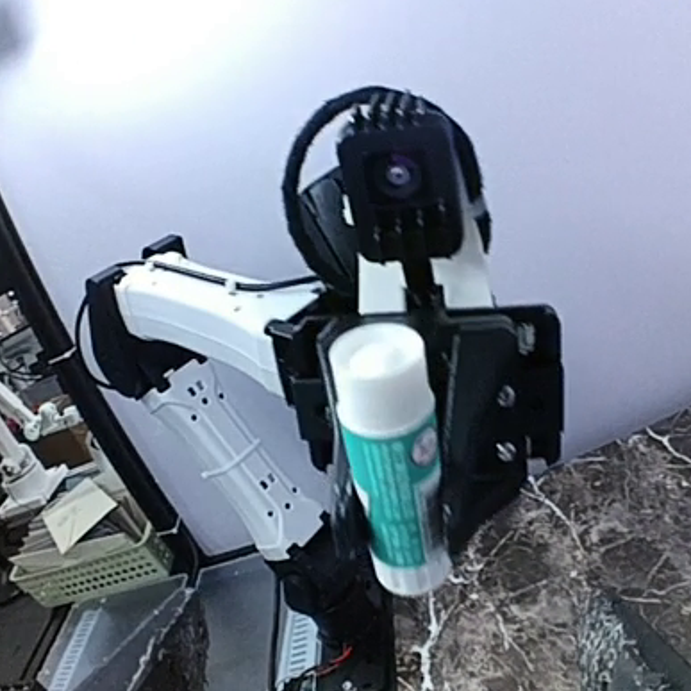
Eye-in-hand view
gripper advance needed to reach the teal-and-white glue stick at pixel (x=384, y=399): 0.05 m.
